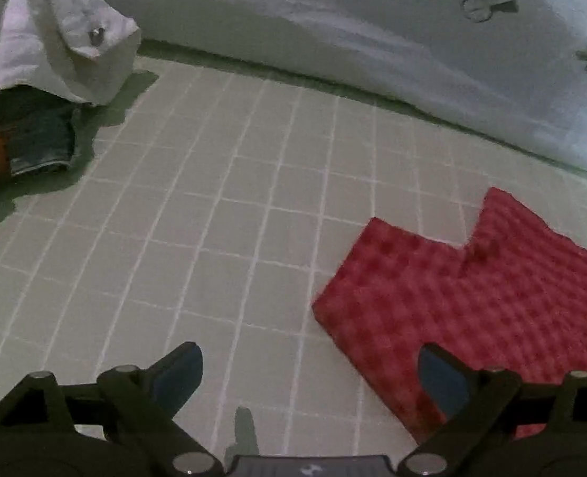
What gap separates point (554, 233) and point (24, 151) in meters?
0.438

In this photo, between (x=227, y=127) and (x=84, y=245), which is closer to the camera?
(x=84, y=245)

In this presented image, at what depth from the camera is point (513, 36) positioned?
28.7 cm

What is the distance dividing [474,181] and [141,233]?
282 millimetres

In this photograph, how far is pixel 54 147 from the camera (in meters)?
0.266

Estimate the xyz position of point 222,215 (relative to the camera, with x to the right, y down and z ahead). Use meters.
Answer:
(-0.050, -0.017, 0.280)

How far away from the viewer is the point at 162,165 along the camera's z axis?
30.4 cm

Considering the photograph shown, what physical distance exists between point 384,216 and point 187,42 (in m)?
0.286

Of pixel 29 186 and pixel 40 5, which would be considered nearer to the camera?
pixel 40 5

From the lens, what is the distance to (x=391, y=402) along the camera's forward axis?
205mm

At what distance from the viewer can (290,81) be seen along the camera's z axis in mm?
390

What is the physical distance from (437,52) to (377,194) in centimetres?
15.7

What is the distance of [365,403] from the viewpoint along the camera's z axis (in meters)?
0.209

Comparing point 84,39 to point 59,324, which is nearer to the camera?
point 59,324

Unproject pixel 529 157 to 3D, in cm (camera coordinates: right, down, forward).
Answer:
(25.3, -9.1, 37.1)

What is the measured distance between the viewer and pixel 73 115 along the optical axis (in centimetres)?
28.6

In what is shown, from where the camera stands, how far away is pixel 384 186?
1.030 feet
